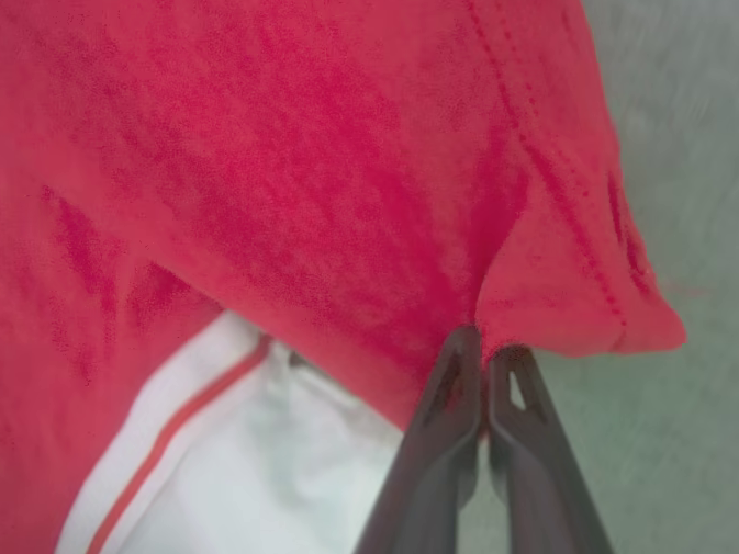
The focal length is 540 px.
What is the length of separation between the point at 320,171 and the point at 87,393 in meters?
0.088

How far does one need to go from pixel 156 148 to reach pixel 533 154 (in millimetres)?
83

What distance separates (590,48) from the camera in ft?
0.365

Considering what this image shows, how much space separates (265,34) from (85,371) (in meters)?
0.098

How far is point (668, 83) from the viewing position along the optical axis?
112 mm

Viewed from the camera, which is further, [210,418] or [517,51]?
[210,418]

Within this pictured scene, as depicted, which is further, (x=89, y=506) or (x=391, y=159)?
(x=89, y=506)

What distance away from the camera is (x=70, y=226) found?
144mm

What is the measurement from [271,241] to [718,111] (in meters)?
0.105

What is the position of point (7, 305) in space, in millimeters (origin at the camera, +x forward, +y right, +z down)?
(158, -92, 7)

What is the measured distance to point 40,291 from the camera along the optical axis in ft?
0.501

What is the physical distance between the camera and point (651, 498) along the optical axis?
136 millimetres

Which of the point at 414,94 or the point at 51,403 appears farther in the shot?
the point at 51,403

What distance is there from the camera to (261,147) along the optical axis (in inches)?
4.97

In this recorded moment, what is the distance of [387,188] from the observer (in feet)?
0.397

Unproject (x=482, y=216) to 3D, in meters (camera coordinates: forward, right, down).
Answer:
(0.113, 0.024, -0.013)

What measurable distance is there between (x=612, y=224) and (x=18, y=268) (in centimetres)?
14.5

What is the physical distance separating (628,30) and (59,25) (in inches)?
4.94

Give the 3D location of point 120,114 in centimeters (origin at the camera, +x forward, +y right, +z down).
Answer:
(12.9, -5.4, -3.6)

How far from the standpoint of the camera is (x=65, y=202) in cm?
14.1

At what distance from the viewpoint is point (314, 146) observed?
124 millimetres
